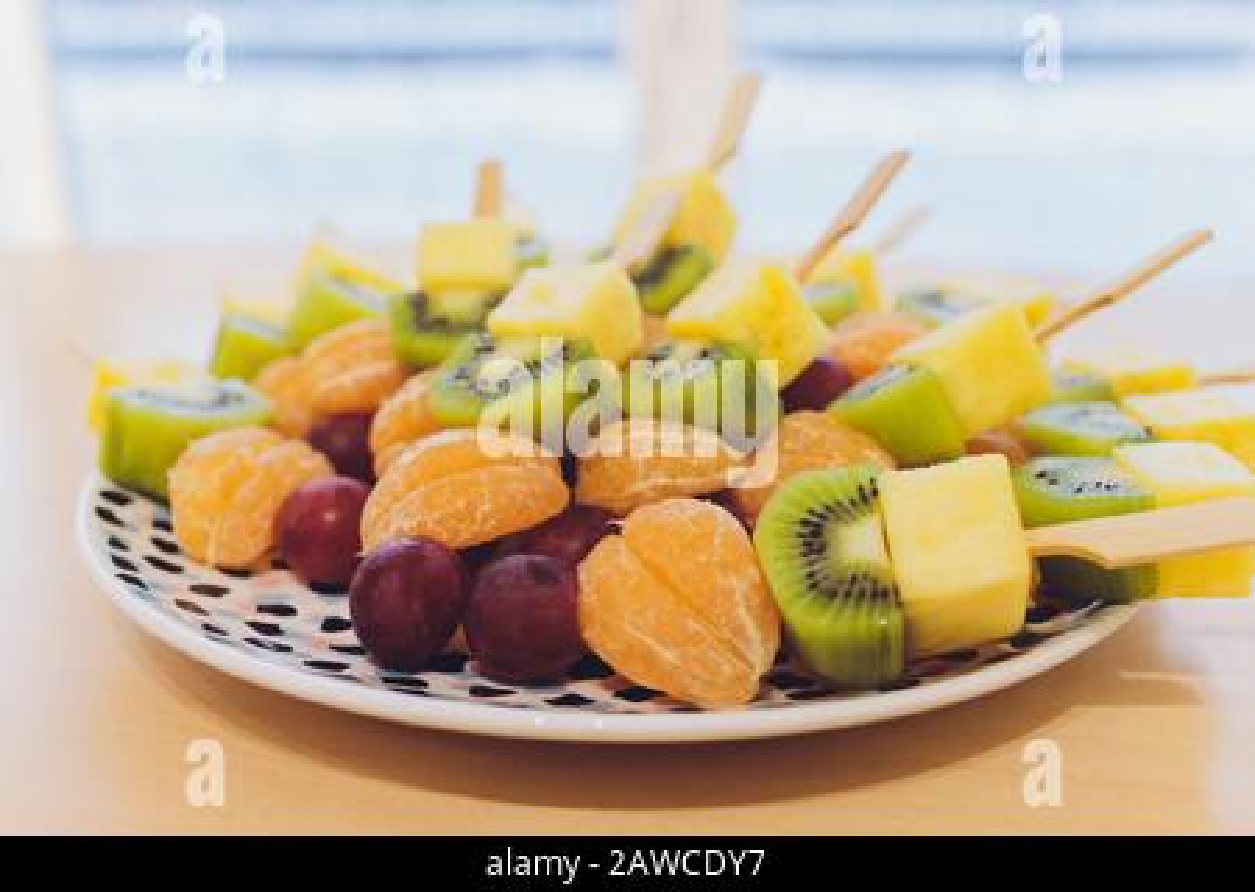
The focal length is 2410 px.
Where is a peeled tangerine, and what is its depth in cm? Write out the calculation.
Pixel: (681, 603)
Opposite edges: (623, 525), (754, 695)
Apparent size = sqrt((754 - 623)^2 + (695 - 525)^2) = 215 px
Actual size ≈ 4.6 cm
Depth = focal length * actual size / apparent size = 2410 * 4.6 / 215 = 51.6 cm
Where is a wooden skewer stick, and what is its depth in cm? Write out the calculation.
Pixel: (1125, 282)
Opposite edges: (1036, 335), (1211, 232)
Apparent size = sqrt((1211 - 1036)^2 + (335 - 232)^2) = 203 px
Actual size ≈ 5.2 cm
Depth = focal length * actual size / apparent size = 2410 * 5.2 / 203 = 61.7 cm
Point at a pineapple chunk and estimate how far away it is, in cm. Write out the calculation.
Pixel: (957, 553)
Opposite edges: (946, 464), (969, 645)
Apparent size = sqrt((969 - 946)^2 + (645 - 464)^2) = 182 px
Actual size ≈ 3.9 cm
Depth = focal length * actual size / apparent size = 2410 * 3.9 / 182 = 51.6 cm
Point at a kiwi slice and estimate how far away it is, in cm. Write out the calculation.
Pixel: (835, 575)
Opposite edges: (807, 472), (863, 687)
Apparent size = sqrt((863 - 807)^2 + (687 - 472)^2) = 222 px
Actual size ≈ 4.8 cm
Depth = focal length * actual size / apparent size = 2410 * 4.8 / 222 = 52.1 cm
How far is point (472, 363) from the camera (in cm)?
61.0
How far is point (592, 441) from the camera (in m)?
0.57
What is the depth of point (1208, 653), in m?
0.57
